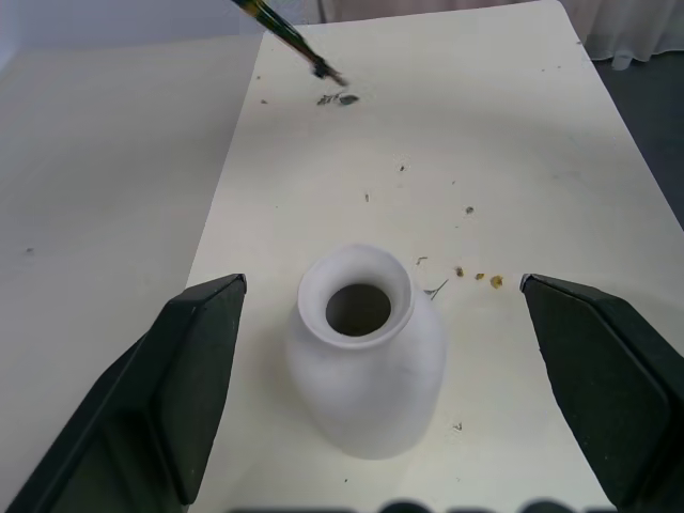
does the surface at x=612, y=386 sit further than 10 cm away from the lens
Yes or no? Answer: No
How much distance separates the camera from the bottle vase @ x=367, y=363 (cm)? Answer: Around 16.9 cm
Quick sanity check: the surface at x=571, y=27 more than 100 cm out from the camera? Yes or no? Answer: No
